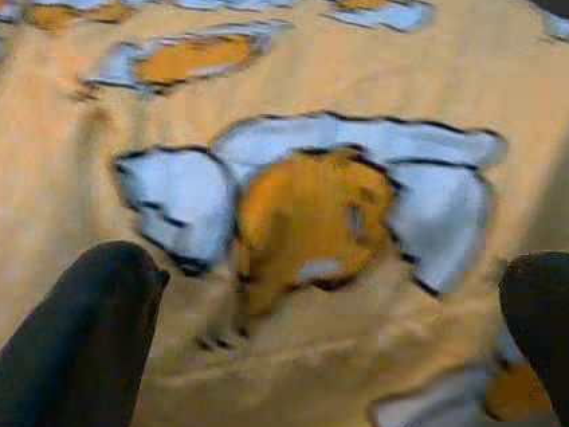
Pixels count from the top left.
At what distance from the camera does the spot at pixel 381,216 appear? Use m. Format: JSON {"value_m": 0.427}
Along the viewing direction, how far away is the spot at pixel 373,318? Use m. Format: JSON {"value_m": 0.431}
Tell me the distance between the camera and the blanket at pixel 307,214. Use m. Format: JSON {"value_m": 0.415}
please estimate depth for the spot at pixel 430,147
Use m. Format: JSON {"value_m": 0.449}
